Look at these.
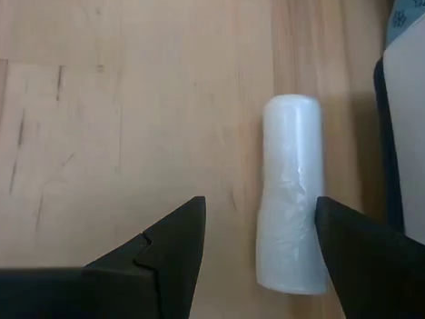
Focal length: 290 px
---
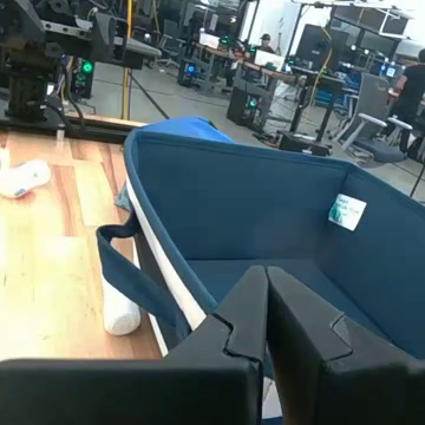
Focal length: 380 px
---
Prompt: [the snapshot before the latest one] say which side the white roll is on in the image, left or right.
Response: Right.

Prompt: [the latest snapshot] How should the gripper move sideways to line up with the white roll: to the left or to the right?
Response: Left.

